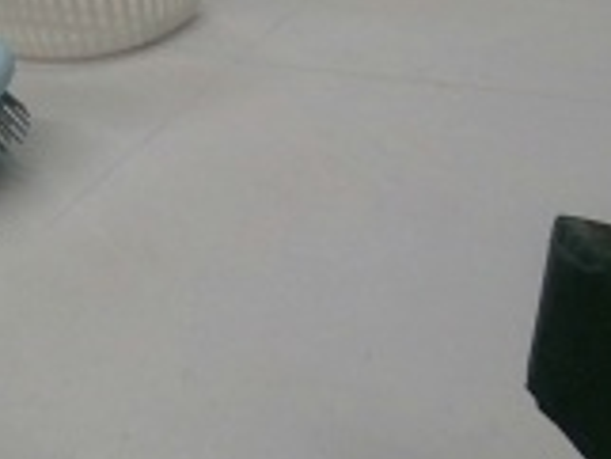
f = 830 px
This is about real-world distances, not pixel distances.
**how far away is the point at <108, 297> from the point at <552, 180>
Use a full sentence.**
The point at <552, 180> and the point at <108, 297> are 14.1cm apart.

**Give the depth of the point at <108, 297> relative to the camera. Use a full sentence.**
The point at <108, 297> appears at a camera distance of 22.6cm.

**How far off is the point at <24, 324> from the point at <343, 430>? Use a full sentence.**
distance from the point at <343, 430> to the point at <24, 324> is roughly 9.2cm

**Determine whether the point at <578, 202> or the point at <24, 324> is closer to the camera. Use a full sentence.**
Between the point at <578, 202> and the point at <24, 324>, the one closer to the camera is the point at <24, 324>.

**what is distance of the point at <609, 210> to the camera
Use a full sentence.**
The estimated depth of the point at <609, 210> from the camera is 25.5cm.

